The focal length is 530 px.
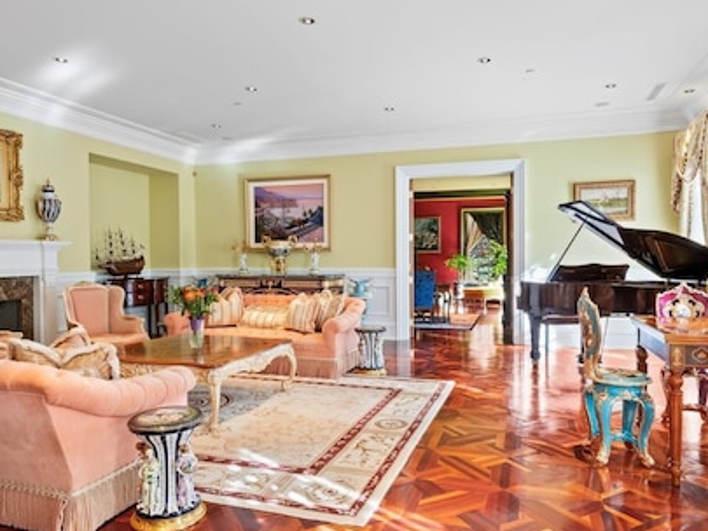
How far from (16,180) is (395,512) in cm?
557

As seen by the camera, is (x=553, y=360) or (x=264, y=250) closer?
(x=553, y=360)

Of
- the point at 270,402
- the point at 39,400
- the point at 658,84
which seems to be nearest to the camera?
the point at 39,400

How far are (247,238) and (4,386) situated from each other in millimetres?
6503

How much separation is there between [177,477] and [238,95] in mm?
4559

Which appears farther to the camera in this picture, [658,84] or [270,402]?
[658,84]

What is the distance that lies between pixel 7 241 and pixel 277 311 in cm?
298

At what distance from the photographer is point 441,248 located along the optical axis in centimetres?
1302

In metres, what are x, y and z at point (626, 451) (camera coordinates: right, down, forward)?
(1.76, 1.20, 3.34)

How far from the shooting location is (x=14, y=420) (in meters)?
2.31

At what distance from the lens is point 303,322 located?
17.9 feet

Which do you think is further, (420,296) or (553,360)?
(420,296)

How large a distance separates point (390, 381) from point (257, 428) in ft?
5.56

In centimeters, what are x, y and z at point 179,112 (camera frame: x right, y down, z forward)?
(-220, -192, 667)

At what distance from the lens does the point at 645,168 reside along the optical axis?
22.5 ft

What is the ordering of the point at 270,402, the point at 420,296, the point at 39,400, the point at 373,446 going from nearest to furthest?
the point at 39,400 < the point at 373,446 < the point at 270,402 < the point at 420,296

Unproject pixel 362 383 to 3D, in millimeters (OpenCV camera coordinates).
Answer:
(86, 1135, 5023)

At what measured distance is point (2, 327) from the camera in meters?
5.79

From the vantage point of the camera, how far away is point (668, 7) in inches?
151

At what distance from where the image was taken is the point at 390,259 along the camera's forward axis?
799 centimetres

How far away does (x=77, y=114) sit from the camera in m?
6.49

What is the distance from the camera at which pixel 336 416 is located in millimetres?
4030

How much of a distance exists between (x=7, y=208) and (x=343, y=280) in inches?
167
